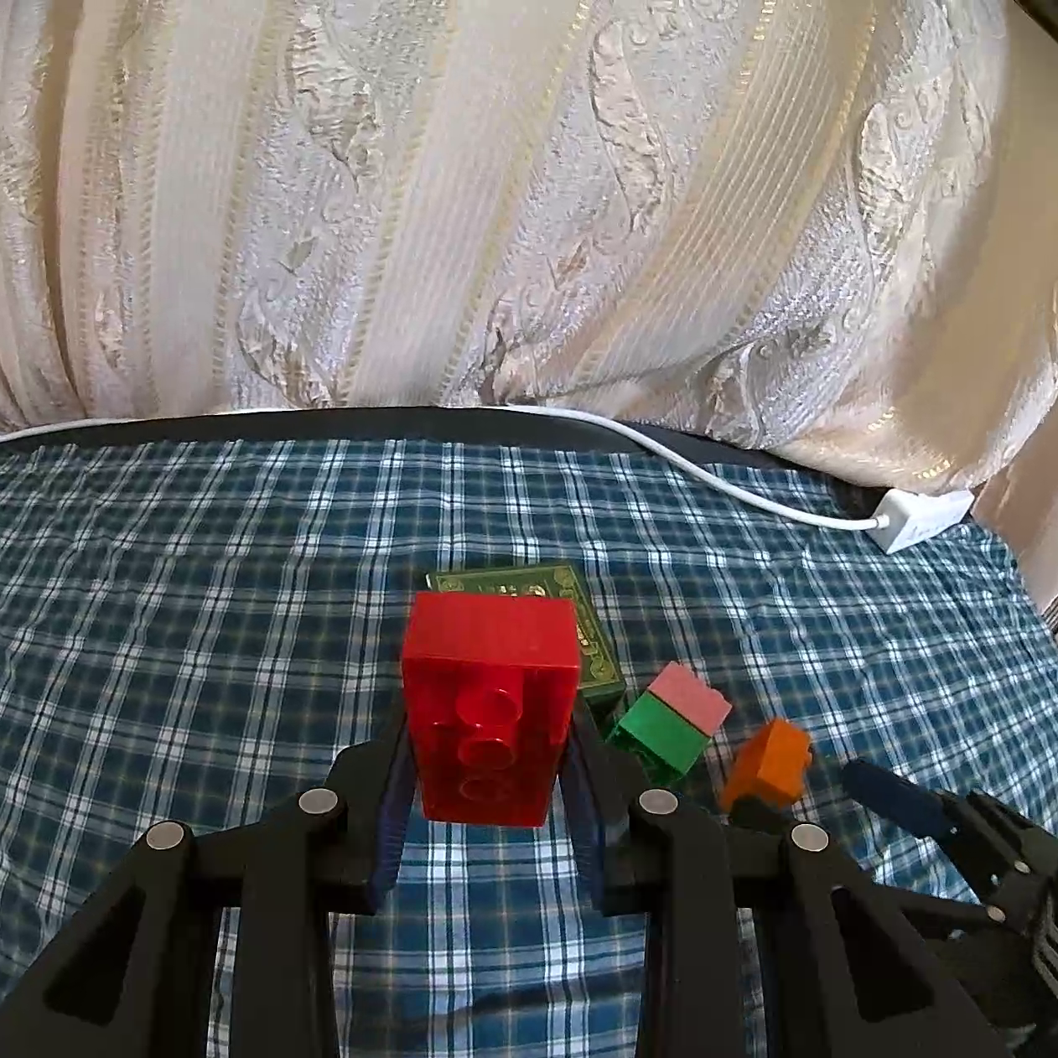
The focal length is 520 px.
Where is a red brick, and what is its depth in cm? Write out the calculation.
Pixel: (490, 705)
Endpoints: (405, 704), (572, 714)
Apparent size = sqrt((572 - 405)^2 + (714 - 704)^2) = 167 px
Actual size ≈ 3.2 cm
Distance from the camera = focal length * actual size / apparent size = 520 * 3.2 / 167 = 10.0 cm
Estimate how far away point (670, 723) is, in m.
0.173
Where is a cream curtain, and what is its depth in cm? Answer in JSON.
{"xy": [484, 210], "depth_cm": 25.5}
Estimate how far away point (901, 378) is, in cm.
31.3
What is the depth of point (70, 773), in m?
0.154
